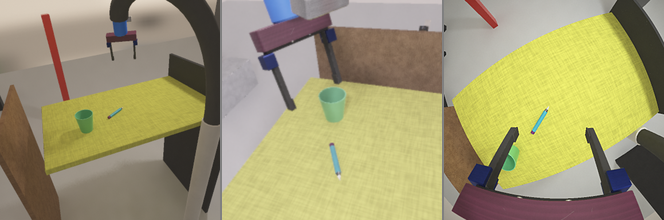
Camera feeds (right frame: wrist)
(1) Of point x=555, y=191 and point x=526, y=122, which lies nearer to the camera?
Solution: It looks like point x=526, y=122 is nearer.
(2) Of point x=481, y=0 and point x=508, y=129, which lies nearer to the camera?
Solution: It looks like point x=508, y=129 is nearer.
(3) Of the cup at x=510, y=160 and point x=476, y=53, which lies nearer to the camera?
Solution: It looks like the cup at x=510, y=160 is nearer.
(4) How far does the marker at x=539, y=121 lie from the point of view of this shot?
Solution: The depth is 44 cm.
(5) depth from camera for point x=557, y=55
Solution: About 43 cm from the camera.
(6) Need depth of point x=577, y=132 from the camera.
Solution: About 46 cm.
